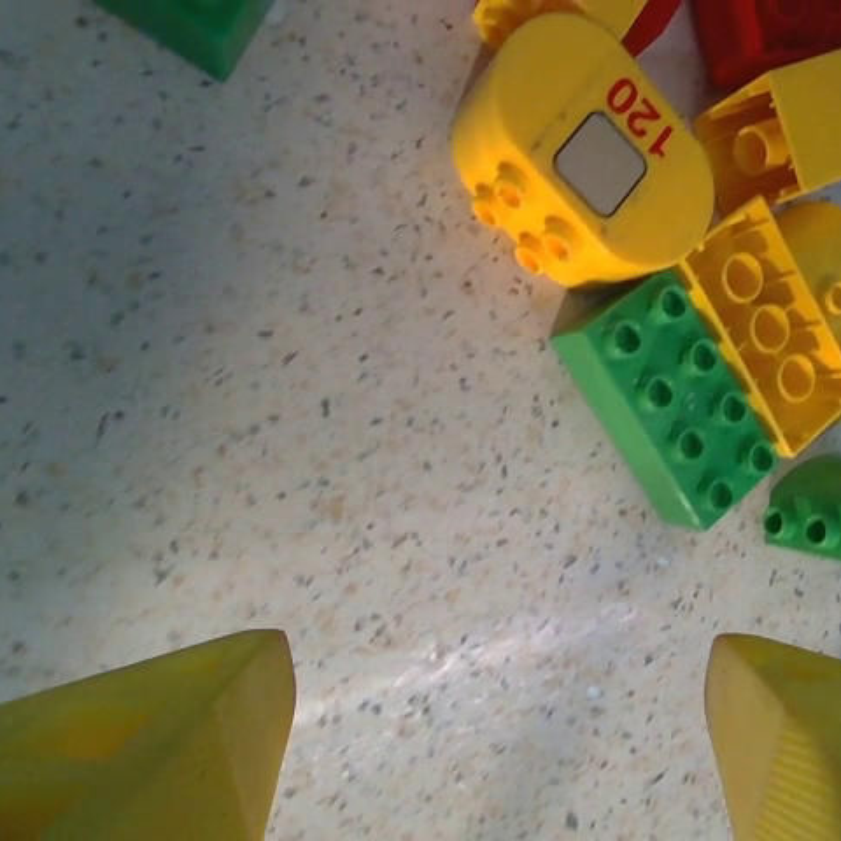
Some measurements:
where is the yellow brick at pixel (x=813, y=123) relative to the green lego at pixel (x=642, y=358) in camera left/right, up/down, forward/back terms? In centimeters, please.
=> 4.5cm right, 6.0cm up, 0.3cm forward
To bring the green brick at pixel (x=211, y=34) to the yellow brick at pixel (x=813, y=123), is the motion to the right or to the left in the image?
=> right
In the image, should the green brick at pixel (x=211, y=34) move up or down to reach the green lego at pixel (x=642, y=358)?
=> down
